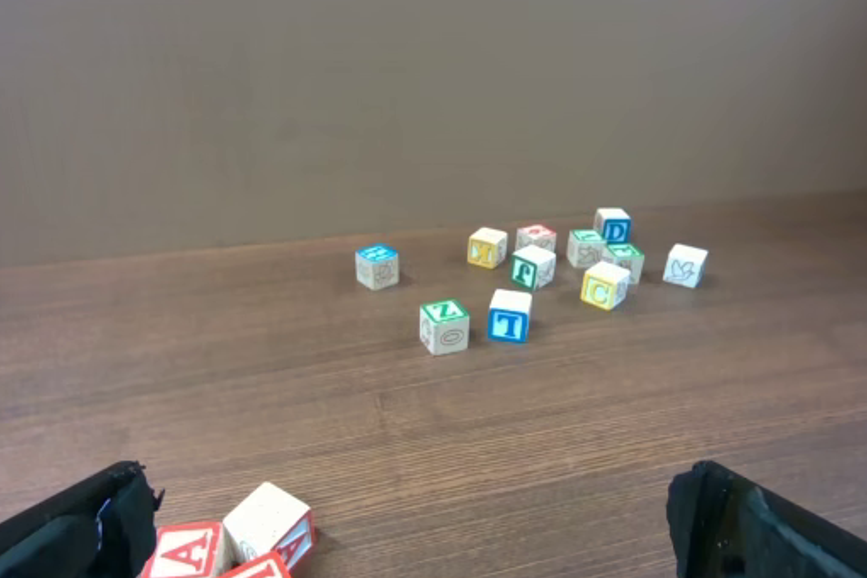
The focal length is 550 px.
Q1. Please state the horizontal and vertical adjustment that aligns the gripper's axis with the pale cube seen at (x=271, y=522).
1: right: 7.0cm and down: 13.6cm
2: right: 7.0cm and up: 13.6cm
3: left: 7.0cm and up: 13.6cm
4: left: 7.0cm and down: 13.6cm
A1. 4: left: 7.0cm and down: 13.6cm

